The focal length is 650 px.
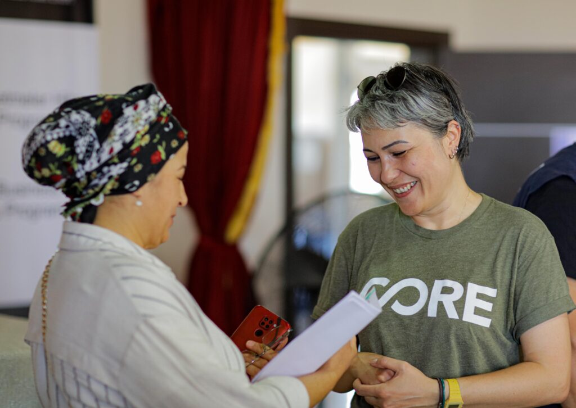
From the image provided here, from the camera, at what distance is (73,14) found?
3.20 meters

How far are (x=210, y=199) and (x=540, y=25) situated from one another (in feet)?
8.75

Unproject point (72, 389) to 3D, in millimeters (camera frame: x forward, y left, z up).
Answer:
(1009, 333, -288)

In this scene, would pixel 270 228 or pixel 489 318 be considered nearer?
pixel 489 318

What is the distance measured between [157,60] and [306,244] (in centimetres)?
128

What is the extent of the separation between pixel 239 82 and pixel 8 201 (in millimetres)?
1360

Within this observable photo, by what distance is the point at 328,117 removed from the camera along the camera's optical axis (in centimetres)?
733

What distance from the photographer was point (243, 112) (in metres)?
3.66

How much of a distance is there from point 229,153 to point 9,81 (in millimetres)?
1176

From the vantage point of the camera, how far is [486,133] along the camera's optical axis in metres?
4.26

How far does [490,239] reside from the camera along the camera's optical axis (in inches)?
55.7

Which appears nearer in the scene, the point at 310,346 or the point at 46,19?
the point at 310,346

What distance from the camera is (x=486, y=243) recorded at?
1.42 metres

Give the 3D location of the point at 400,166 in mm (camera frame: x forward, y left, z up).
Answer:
(1451, -250, 85)

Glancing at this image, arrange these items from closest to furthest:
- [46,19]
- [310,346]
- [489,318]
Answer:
[310,346] → [489,318] → [46,19]

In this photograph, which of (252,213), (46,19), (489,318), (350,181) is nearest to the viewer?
(489,318)

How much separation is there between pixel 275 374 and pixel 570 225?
0.77m

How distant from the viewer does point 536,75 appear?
4.24 m

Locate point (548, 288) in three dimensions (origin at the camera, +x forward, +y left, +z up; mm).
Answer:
(1328, -531, -173)

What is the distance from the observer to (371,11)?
13.4ft

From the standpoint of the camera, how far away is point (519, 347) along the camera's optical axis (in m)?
1.40

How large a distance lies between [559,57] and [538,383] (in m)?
3.46

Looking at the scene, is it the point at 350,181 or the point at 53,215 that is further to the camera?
the point at 350,181
